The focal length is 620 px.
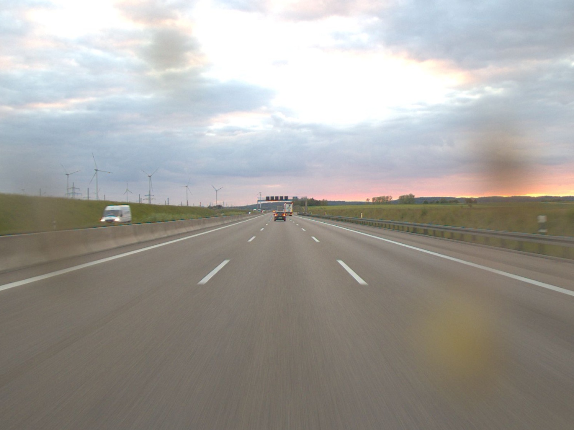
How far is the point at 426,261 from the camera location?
19.1 metres

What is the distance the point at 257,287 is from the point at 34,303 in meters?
4.21

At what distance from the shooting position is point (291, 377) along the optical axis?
225 inches

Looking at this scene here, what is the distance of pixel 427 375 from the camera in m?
5.81

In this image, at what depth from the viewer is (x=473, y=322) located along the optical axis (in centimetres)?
870

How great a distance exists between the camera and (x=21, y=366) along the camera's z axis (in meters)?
6.09

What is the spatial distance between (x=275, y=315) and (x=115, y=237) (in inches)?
660

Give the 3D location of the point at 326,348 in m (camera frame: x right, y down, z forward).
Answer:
(0.44, 1.42, 6.93)

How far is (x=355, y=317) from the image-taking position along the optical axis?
897 cm

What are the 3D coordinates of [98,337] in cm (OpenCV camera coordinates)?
(-223, 139, 741)

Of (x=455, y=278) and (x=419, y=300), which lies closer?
(x=419, y=300)

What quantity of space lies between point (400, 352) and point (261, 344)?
158 centimetres

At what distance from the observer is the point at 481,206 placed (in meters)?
40.3

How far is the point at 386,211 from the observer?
73577mm

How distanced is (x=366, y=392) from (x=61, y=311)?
5641 millimetres

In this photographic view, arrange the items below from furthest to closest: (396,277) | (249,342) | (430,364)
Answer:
(396,277) > (249,342) > (430,364)

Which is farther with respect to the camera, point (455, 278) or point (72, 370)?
point (455, 278)

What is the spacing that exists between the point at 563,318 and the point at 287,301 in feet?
14.2

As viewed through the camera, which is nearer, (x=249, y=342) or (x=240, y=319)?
(x=249, y=342)

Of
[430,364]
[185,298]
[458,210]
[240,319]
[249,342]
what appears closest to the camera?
[430,364]

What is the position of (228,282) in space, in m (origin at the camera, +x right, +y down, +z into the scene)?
(-1.25, 1.38, 13.22)

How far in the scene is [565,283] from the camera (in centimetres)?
1336

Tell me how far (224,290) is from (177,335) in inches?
169
